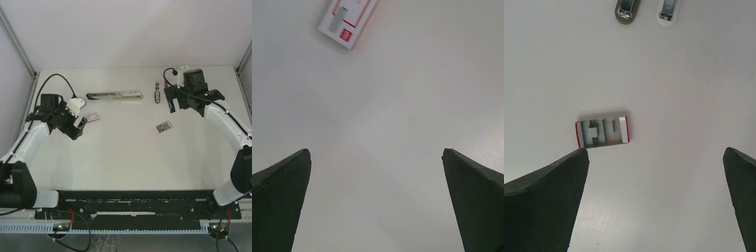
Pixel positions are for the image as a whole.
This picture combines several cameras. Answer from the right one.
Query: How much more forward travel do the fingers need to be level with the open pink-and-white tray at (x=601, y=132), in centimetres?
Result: 10.4
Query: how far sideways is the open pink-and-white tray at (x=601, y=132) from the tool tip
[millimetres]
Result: left 73
